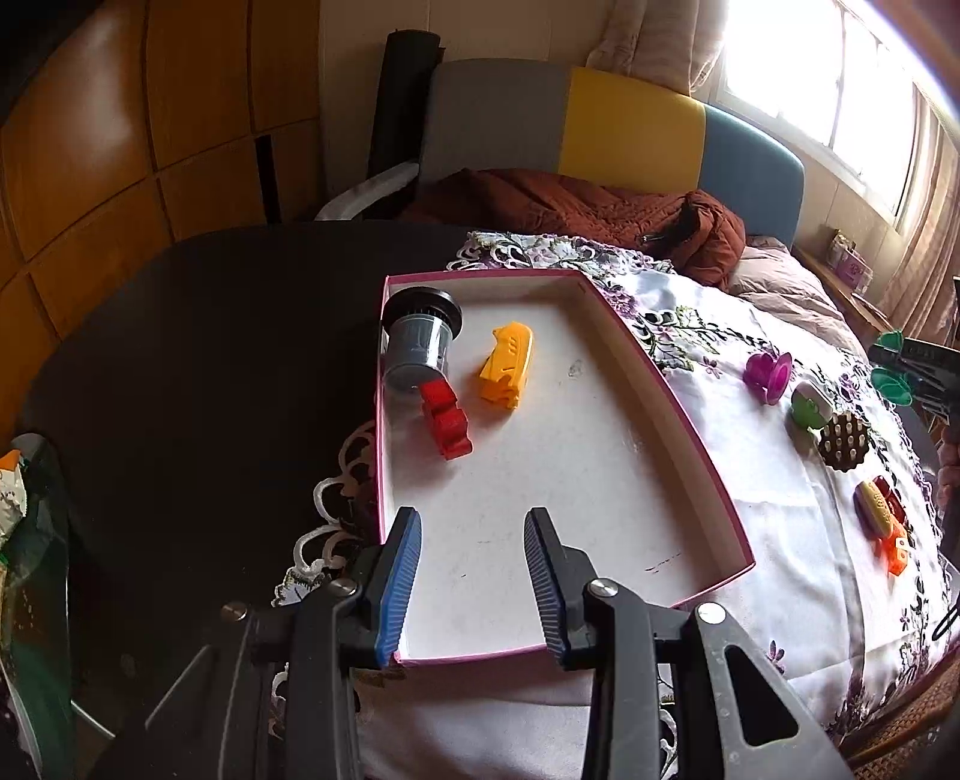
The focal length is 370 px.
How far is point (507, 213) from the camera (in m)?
0.634
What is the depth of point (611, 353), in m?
0.291
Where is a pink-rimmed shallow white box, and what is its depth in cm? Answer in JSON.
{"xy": [601, 445], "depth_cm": 23.4}
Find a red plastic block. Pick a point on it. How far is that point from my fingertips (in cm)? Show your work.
Where the fingertips would meet: at (471, 515), depth ≈ 13.1 cm
Red plastic block: at (448, 420), depth ≈ 20.6 cm
Ahead = object depth - fingertip depth = 20.6 - 13.1 = 7.5 cm
Right of the fingertips ≈ -1.3 cm
Down from the fingertips ≈ -3.4 cm
Total distance = √(ahead² + right² + down²) = √(7.5² + (-1.3)² + (-3.4)²) = 8.3 cm
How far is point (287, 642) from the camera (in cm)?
6.2
